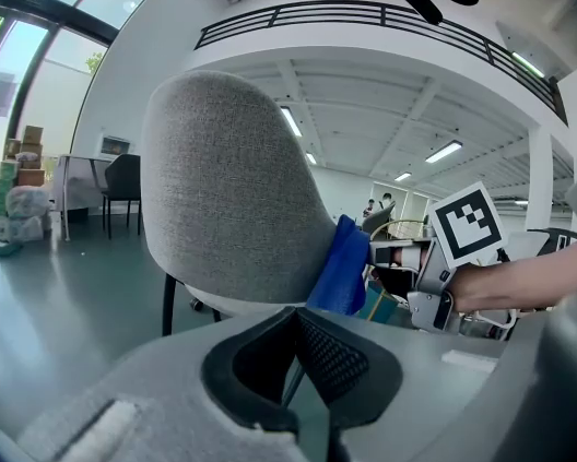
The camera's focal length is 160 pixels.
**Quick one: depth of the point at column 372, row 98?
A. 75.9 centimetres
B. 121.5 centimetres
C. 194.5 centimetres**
C

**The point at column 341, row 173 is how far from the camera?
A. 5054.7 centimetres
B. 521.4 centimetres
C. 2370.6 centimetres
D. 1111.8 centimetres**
B

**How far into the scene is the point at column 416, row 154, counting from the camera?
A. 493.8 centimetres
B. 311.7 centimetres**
B

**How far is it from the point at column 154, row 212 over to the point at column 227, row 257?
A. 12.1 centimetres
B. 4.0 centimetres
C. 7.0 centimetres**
A

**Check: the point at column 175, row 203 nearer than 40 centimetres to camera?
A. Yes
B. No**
A

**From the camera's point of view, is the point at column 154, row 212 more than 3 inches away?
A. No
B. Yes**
B

